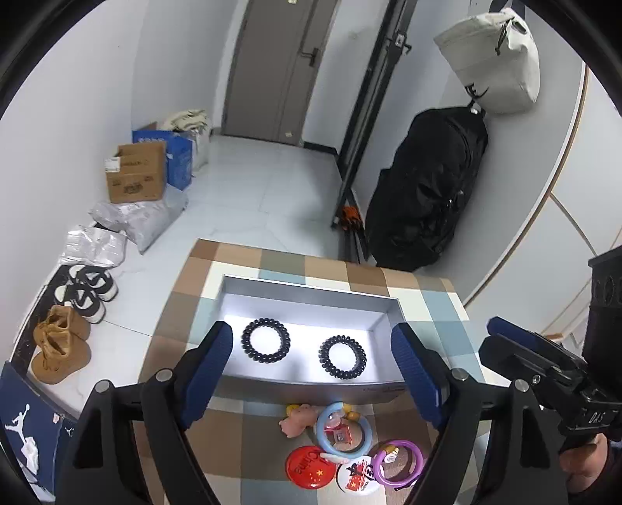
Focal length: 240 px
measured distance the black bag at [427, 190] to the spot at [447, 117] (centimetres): 18
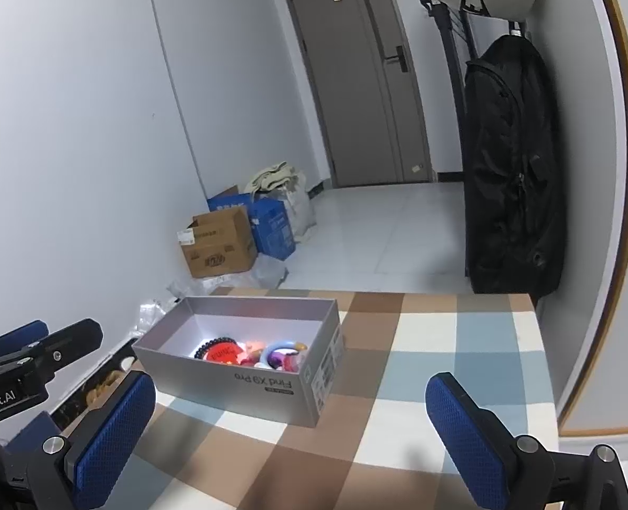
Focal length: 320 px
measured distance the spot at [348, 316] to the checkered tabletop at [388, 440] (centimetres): 17
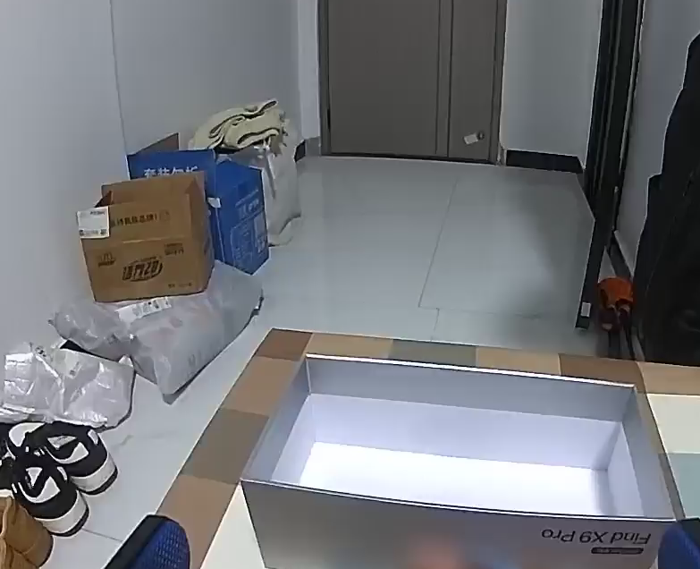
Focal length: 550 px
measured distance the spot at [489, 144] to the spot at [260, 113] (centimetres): 135
